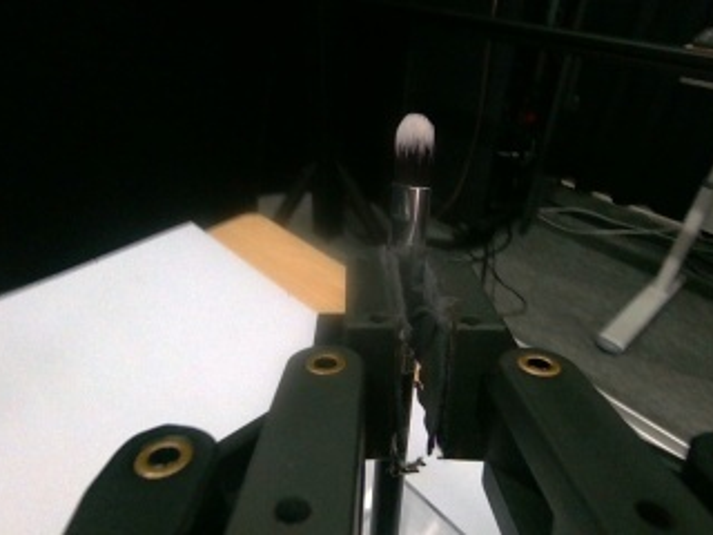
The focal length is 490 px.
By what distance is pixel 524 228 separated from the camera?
1.85 metres

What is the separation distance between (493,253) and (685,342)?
631 mm

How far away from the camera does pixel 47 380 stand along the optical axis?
1.365ft

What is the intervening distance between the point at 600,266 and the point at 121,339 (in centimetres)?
161.6

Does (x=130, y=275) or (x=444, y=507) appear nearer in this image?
(x=444, y=507)

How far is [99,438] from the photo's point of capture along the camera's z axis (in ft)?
1.22

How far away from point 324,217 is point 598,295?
3.044ft

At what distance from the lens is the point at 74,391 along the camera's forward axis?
16.07 inches

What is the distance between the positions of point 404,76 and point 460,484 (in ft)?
4.97

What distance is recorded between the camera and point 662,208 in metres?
1.93

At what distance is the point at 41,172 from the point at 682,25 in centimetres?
194.3

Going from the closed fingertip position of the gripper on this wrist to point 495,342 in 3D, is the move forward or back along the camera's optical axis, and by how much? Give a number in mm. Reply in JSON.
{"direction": "back", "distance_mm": 35}

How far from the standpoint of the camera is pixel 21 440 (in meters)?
0.37

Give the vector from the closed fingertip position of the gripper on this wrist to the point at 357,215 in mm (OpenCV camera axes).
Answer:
(-5, -182, 1516)

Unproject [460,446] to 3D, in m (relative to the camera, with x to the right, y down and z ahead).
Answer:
(0.017, 0.030, 0.081)

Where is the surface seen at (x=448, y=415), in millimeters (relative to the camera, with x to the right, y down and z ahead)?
(15, 24, 80)

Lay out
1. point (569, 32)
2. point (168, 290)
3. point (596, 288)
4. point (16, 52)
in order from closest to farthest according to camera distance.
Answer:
1. point (168, 290)
2. point (16, 52)
3. point (569, 32)
4. point (596, 288)

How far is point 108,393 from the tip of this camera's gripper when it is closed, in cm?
38.0

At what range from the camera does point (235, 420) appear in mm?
390

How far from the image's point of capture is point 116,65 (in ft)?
2.54

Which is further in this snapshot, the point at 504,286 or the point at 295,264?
the point at 504,286

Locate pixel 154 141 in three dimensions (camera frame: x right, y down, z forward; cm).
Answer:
(-36.2, -22.6, 86.6)

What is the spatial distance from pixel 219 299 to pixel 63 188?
16.46 inches

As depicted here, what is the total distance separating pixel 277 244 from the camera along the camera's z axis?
628 millimetres

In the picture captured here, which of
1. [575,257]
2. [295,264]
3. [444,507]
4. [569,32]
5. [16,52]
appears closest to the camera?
[444,507]

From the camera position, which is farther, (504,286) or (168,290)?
(504,286)

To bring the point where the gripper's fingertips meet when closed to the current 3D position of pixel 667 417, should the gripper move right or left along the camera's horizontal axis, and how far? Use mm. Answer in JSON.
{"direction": "right", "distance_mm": 741}
